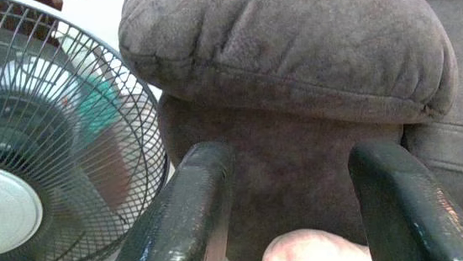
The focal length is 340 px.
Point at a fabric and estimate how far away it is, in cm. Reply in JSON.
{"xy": [297, 23], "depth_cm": 20.6}
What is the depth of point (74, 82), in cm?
35.9
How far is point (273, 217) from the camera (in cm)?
37.0
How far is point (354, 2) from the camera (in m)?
0.214
